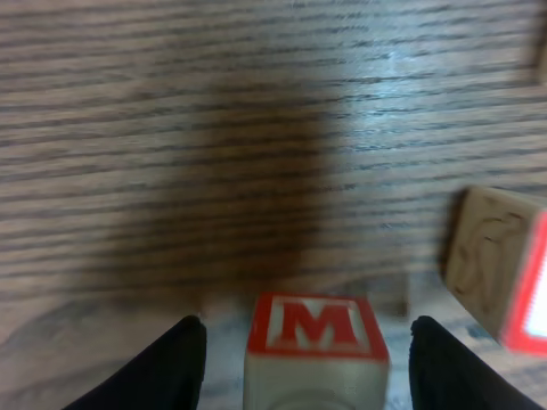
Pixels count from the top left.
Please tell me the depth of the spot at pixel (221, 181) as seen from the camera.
roughly 0.098 m

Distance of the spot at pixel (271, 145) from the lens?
roughly 0.095 m

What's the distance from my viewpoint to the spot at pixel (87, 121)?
roughly 0.097 m

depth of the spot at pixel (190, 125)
roughly 0.096 m

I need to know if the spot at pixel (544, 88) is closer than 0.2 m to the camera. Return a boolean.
true

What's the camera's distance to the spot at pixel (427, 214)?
roughly 0.096 m

